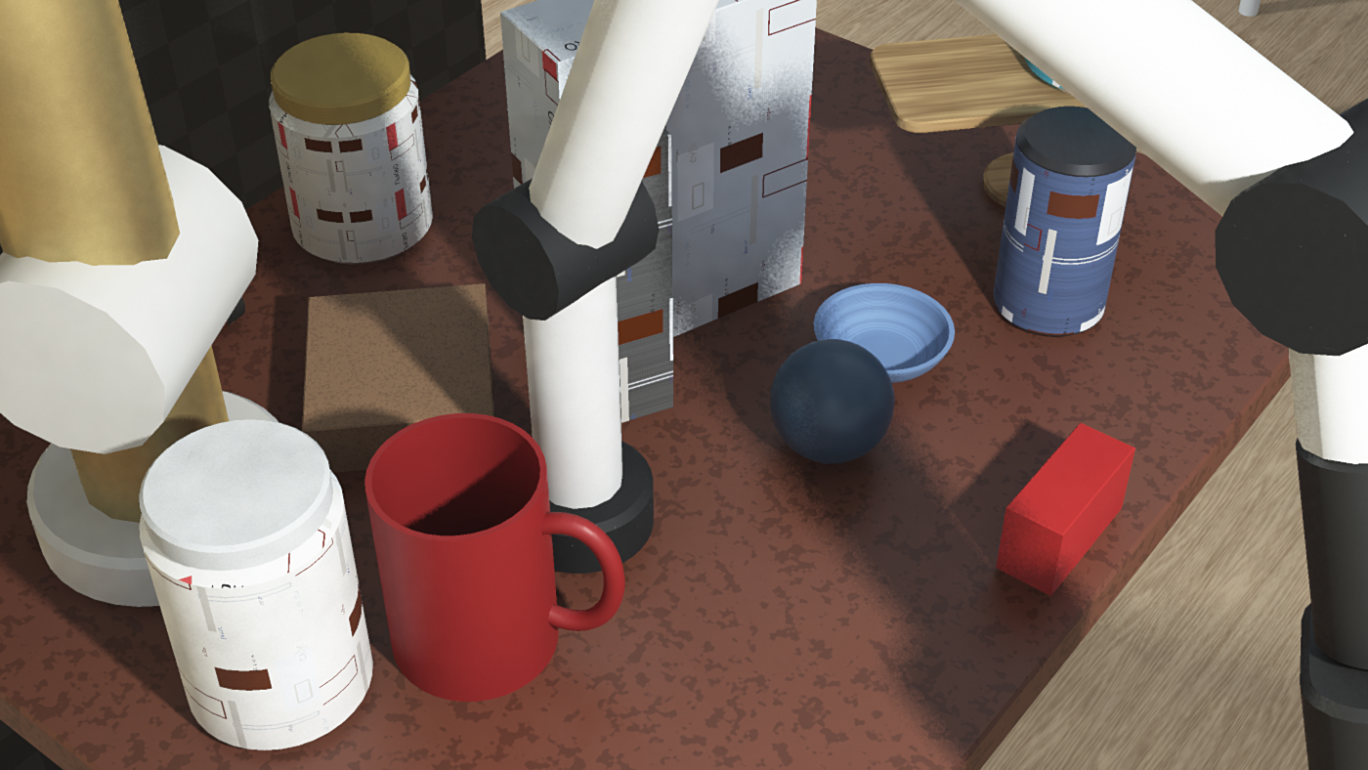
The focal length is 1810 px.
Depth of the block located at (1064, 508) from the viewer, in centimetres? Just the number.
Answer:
89.1
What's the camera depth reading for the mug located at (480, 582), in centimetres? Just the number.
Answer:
80.6
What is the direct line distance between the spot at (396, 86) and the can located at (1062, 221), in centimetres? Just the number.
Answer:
38.8
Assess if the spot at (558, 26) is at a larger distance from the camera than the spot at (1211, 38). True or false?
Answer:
True
